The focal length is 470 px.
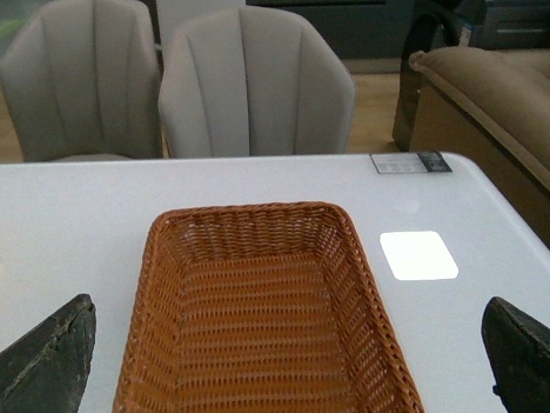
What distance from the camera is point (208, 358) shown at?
47.1cm

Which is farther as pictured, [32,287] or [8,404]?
[32,287]

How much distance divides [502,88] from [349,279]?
99.7 centimetres

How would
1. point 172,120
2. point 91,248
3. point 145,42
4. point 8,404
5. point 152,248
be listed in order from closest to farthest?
point 8,404 → point 152,248 → point 91,248 → point 172,120 → point 145,42

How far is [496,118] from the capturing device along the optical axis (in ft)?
4.047

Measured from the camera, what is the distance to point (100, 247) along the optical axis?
0.630 meters

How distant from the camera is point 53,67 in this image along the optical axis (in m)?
1.295

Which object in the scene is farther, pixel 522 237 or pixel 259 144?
pixel 259 144

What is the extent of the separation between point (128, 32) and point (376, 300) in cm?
103.1

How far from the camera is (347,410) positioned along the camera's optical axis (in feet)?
1.416

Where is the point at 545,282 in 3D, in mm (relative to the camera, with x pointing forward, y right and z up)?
(619, 349, -99)

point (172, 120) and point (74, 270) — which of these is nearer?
point (74, 270)

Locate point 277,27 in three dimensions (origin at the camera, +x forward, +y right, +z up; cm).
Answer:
(103.4, 0.6, 39.6)

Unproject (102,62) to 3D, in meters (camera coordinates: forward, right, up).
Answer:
(1.265, -0.477, 0.397)

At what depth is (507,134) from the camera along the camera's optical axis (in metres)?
1.181

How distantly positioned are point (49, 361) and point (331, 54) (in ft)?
3.425

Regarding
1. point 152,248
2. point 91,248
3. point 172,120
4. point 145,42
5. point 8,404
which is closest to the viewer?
point 8,404

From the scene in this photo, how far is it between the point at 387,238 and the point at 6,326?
49.6 centimetres

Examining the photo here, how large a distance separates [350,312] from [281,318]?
7.8 cm

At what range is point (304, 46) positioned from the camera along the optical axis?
1047mm

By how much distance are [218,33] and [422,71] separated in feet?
2.811

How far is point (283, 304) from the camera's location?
539 millimetres

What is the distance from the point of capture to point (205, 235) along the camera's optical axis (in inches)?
23.12
